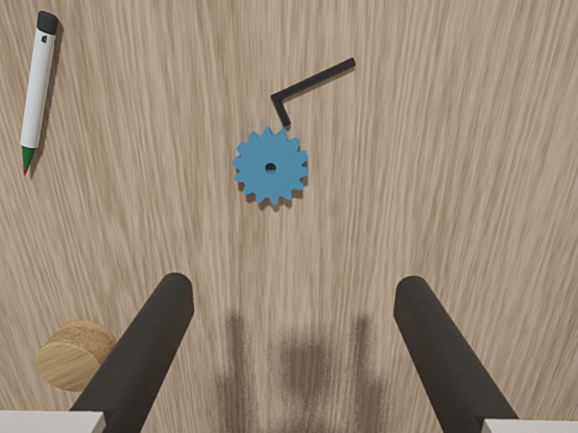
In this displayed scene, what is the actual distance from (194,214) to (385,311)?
13.8 cm

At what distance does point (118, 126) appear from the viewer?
195 mm

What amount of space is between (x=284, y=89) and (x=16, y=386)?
291 millimetres

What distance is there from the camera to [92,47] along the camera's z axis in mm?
180

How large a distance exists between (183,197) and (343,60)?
0.114m

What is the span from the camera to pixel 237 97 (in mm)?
189

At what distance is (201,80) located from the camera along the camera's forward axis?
0.609 ft

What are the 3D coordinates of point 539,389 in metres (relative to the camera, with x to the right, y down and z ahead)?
(0.184, 0.127, 0.268)

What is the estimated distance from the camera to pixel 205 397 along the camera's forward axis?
0.901 ft

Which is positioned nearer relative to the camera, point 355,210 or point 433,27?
point 433,27

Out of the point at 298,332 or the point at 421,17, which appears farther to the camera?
the point at 298,332

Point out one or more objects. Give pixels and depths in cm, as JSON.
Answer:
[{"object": "cylinder", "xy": [74, 354], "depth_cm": 22.8}, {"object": "hex key", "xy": [306, 85], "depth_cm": 18.2}, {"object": "pen", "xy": [38, 85], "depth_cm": 18.0}, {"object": "gear", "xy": [265, 175], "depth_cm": 19.5}]

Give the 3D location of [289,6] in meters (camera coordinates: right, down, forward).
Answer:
(0.000, -0.099, 0.172)

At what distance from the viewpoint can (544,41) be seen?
0.580ft

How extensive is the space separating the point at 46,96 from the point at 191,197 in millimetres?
89

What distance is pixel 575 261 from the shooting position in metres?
0.225

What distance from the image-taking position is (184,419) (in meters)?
0.284

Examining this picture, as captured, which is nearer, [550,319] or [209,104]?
[209,104]
